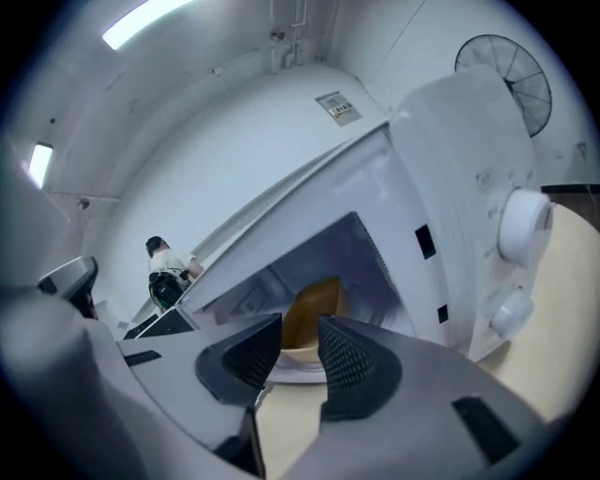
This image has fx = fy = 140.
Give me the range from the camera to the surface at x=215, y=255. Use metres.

1.626 metres.

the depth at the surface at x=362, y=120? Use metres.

1.534 metres.

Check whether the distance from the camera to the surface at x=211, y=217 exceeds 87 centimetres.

Yes.

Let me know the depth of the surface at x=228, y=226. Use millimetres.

1607 millimetres.

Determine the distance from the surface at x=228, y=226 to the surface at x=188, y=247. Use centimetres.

56.9 centimetres.

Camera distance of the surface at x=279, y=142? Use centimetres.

145.5 centimetres.

